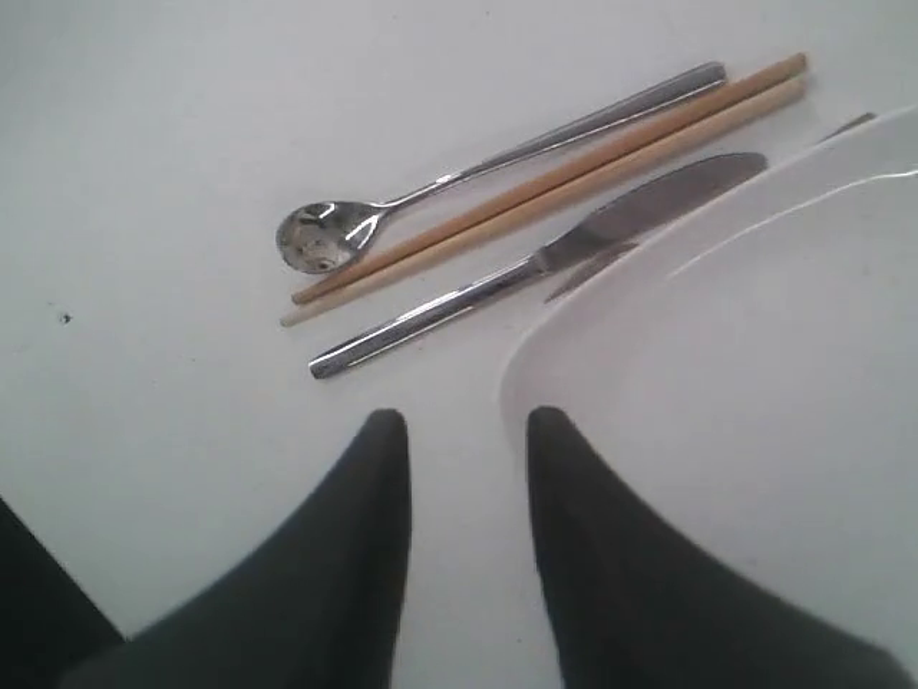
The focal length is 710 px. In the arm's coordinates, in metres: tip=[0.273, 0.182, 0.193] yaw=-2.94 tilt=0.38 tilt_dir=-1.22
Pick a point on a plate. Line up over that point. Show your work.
Plate: at (735, 366)
Where the gripper would land: (479, 403)
Gap right in the picture ≈ 0.110 m
Gap up in the picture ≈ 0.017 m
Picture right, in the arm's axes = (cos(yaw), sin(yaw)) = (cos(-2.94), sin(-2.94)) = (-0.980, -0.200)
Picture up, in the arm's axes = (-sin(yaw), cos(yaw)) = (0.200, -0.980)
Move = gap right * picture right + gap up * picture up = 0.110 * (-0.980, -0.200) + 0.017 * (0.200, -0.980) = (-0.104, -0.039) m
Goal = tip + move = (0.273, 0.182) + (-0.104, -0.039) = (0.169, 0.143) m
Distance to move = sqrt((-0.104)^2 + (-0.039)^2) = 0.111 m
Lined up to begin with (within 0.02 m)? 0.111 >= 0.02, so no
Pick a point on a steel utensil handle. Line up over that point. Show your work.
Steel utensil handle: at (441, 309)
Where the gripper would land: (479, 403)
Gap right in the picture ≈ -0.017 m
Gap up in the picture ≈ 0.040 m
Picture right, in the arm's axes = (cos(yaw), sin(yaw)) = (cos(-2.94), sin(-2.94)) = (-0.980, -0.200)
Picture up, in the arm's axes = (-sin(yaw), cos(yaw)) = (0.200, -0.980)
Move = gap right * picture right + gap up * picture up = -0.017 * (-0.980, -0.200) + 0.040 * (0.200, -0.980) = (0.025, -0.036) m
Goal = tip + move = (0.273, 0.182) + (0.025, -0.036) = (0.298, 0.146) m
Distance to move = sqrt(0.025^2 + (-0.036)^2) = 0.044 m
Lined up to begin with (within 0.02 m)? 0.044 >= 0.02, so no
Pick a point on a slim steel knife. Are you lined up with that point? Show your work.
Slim steel knife: at (667, 197)
Where the gripper would land: (479, 403)
Gap right in the picture ≈ 0.081 m
Gap up in the picture ≈ 0.091 m
Picture right, in the arm's axes = (cos(yaw), sin(yaw)) = (cos(-2.94), sin(-2.94)) = (-0.980, -0.200)
Picture up, in the arm's axes = (-sin(yaw), cos(yaw)) = (0.200, -0.980)
Move = gap right * picture right + gap up * picture up = 0.081 * (-0.980, -0.200) + 0.091 * (0.200, -0.980) = (-0.061, -0.105) m
Goal = tip + move = (0.273, 0.182) + (-0.061, -0.105) = (0.212, 0.077) m
Distance to move = sqrt((-0.061)^2 + (-0.105)^2) = 0.121 m
Lined up (within 0.02 m)? 0.121 >= 0.02, so no
